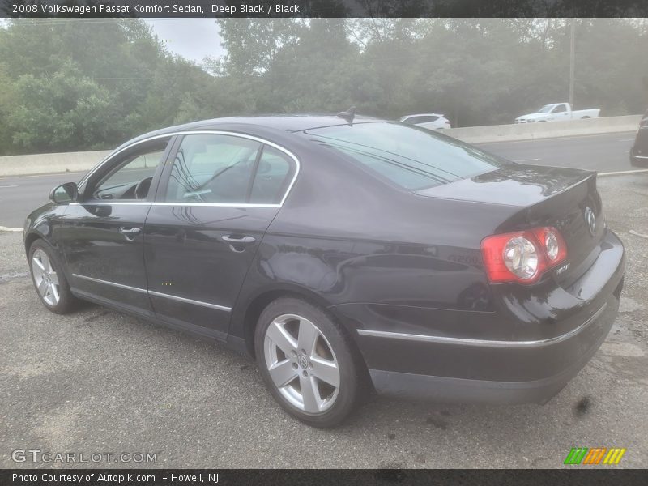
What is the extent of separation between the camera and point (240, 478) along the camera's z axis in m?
2.32

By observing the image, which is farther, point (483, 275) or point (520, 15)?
point (520, 15)

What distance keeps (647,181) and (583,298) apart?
27.3 feet

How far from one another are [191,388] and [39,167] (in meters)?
23.0

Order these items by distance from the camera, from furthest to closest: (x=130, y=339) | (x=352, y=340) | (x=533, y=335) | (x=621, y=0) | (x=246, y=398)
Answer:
(x=621, y=0) → (x=130, y=339) → (x=246, y=398) → (x=352, y=340) → (x=533, y=335)

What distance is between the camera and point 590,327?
230 centimetres

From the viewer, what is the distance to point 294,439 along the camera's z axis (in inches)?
101

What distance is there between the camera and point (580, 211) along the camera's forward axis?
2.54m

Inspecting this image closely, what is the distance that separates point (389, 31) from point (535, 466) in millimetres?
43618

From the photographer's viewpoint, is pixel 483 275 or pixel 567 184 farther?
pixel 567 184

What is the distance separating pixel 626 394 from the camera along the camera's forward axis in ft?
9.07

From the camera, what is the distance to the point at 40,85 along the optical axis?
30219mm

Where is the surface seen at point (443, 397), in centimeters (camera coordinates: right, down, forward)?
(53, 68, 225)

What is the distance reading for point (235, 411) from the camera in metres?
2.84

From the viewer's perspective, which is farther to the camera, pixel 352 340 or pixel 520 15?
pixel 520 15

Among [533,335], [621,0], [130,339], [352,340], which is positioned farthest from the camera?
[621,0]

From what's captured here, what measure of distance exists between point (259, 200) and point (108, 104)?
107 feet

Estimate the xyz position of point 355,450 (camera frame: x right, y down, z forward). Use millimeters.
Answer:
(151, 1003, 2453)

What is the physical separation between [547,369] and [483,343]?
0.94ft

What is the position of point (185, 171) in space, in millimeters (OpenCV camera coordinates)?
(-896, -465, 3295)

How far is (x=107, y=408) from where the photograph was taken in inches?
115

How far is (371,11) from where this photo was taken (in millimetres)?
41938

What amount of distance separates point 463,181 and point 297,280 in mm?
1012
